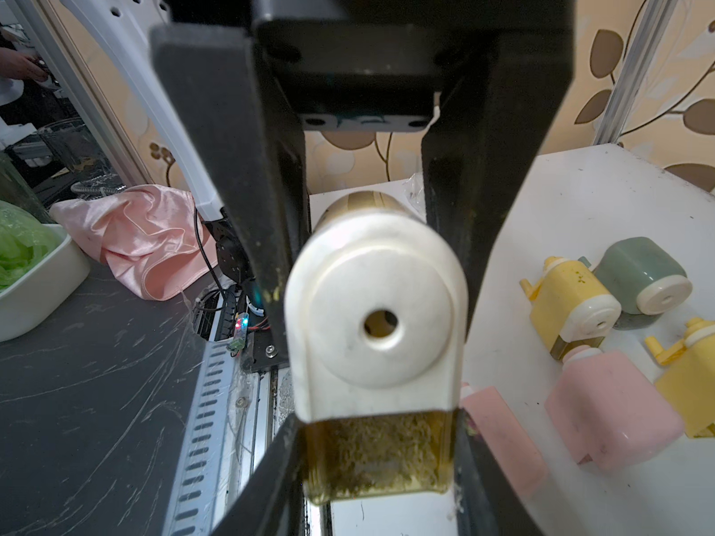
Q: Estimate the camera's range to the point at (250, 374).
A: approx. 346 mm
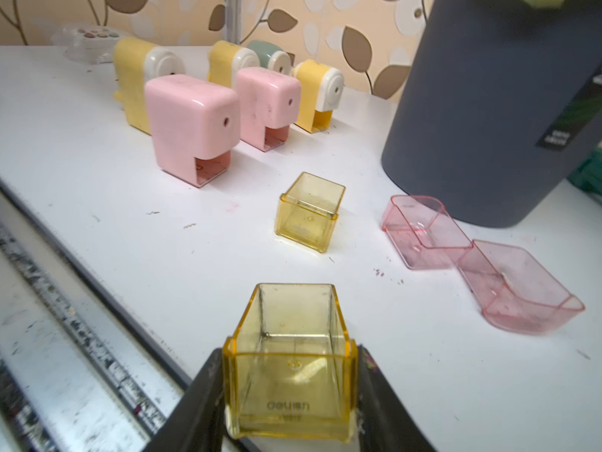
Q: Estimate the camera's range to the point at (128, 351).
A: approx. 136 mm
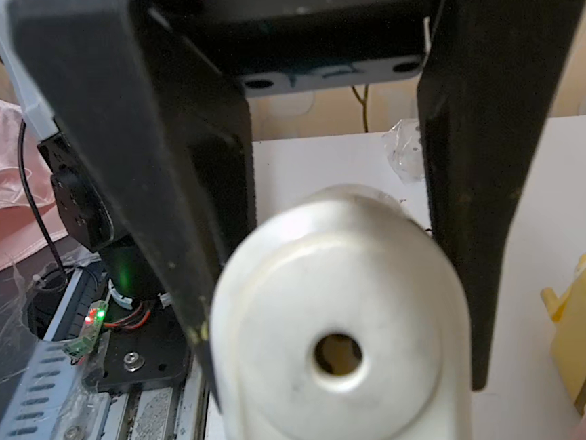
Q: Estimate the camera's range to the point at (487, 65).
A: approx. 74 mm
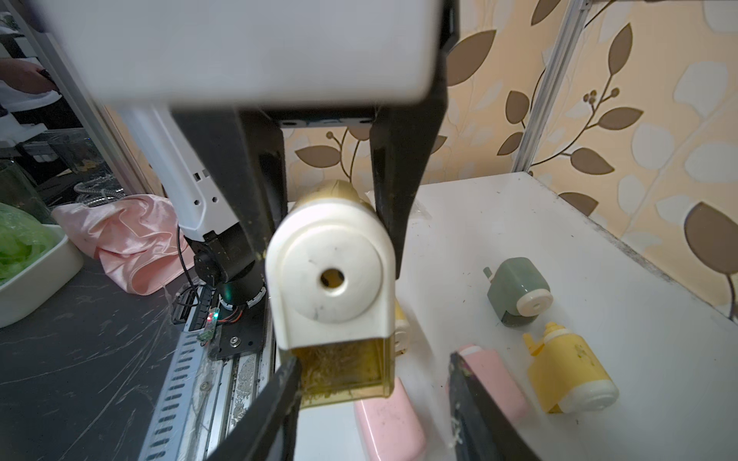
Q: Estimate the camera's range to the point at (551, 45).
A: approx. 627 mm
